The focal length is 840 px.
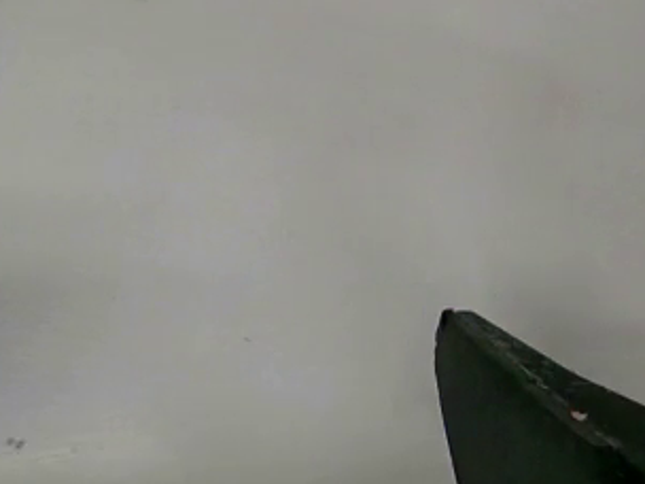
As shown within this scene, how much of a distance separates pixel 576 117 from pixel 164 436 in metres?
0.431

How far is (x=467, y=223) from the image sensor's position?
60.7 cm

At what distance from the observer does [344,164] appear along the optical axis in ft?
1.700

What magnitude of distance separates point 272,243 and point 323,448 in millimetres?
139

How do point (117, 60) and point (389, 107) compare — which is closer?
point (117, 60)

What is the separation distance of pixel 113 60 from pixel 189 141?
0.198 ft

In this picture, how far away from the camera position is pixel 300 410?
0.510 meters

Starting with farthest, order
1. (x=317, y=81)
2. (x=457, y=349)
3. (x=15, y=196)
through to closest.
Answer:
(x=317, y=81) > (x=15, y=196) > (x=457, y=349)

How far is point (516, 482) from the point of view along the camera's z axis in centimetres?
10.9

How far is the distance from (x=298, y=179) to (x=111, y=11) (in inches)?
5.89

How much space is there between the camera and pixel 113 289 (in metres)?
0.414

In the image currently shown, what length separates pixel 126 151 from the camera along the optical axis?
41.2 centimetres

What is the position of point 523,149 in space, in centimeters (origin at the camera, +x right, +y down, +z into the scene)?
(14.9, -7.0, 64.5)

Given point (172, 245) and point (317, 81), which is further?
point (317, 81)

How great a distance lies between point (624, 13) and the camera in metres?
0.732

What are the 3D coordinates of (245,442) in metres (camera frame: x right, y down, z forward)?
(-0.046, 0.116, 0.483)

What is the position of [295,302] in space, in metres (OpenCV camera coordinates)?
(-0.017, 0.036, 0.500)

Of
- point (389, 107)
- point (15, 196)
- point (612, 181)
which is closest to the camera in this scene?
point (15, 196)

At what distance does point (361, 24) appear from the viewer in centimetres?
51.8

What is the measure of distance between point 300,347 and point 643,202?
41.9 centimetres

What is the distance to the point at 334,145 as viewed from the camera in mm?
511

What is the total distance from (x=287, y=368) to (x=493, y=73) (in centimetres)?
26.8

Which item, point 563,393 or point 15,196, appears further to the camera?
point 15,196
